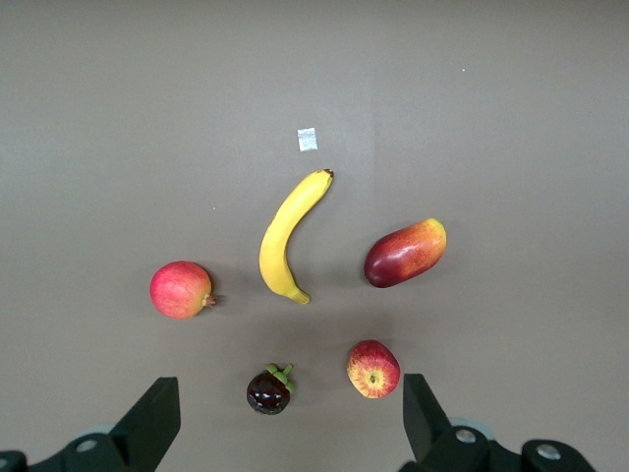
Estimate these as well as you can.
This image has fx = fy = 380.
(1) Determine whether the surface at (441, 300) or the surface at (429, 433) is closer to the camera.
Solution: The surface at (429, 433).
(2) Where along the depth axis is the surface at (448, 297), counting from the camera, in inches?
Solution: 21.5 inches.
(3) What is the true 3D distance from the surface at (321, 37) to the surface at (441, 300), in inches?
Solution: 15.6 inches.
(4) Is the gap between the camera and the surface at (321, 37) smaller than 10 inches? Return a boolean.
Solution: False
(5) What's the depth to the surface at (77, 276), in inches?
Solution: 21.8 inches.
